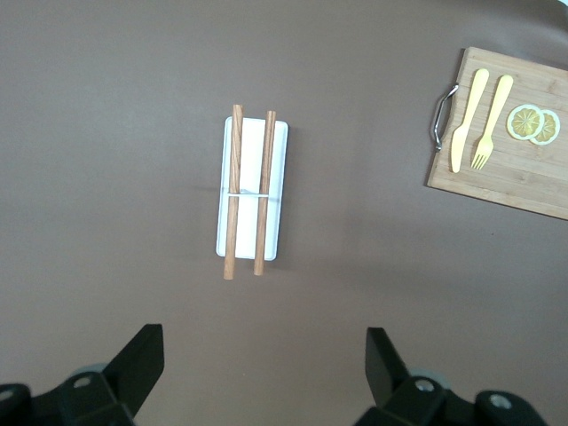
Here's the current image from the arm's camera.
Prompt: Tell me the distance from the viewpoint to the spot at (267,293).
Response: 62.9 cm

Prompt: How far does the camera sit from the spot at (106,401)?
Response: 9.8 cm

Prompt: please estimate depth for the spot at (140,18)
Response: 56.1 cm

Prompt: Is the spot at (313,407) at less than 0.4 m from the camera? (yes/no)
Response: no

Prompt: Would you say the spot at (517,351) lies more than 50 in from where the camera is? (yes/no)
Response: no

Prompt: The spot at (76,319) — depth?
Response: 62.5 cm

